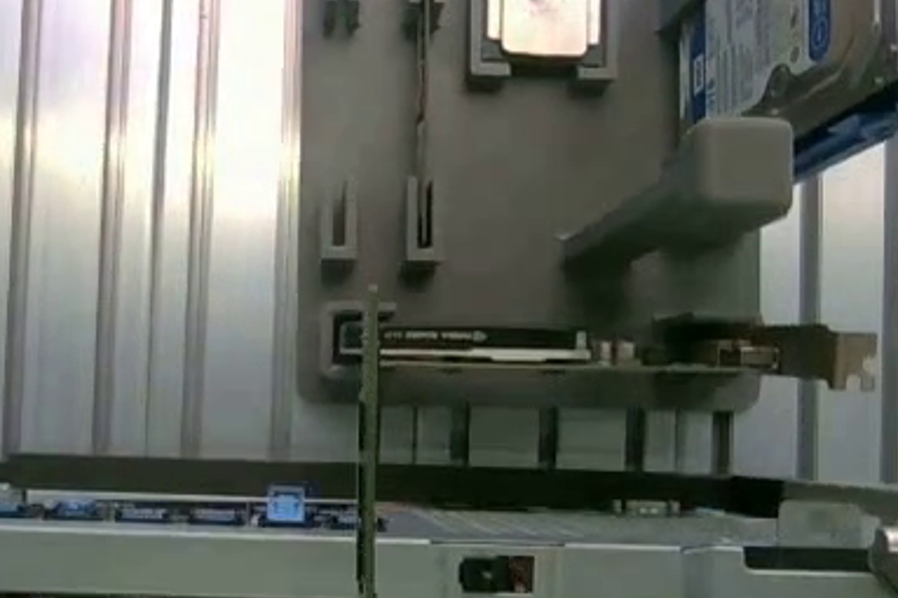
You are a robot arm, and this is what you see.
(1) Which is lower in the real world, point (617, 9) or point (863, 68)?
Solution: Point (617, 9).
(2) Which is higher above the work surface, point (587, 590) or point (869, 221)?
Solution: Point (587, 590).
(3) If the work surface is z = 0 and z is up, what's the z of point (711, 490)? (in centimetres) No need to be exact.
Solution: 2 cm.
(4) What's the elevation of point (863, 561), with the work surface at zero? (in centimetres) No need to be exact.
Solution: 15 cm.
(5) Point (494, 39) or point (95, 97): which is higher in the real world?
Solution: Point (494, 39).
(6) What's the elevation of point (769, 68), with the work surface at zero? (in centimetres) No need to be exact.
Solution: 9 cm.
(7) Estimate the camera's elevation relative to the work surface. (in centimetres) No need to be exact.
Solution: 41 cm.
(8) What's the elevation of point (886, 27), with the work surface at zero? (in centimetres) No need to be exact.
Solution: 15 cm.
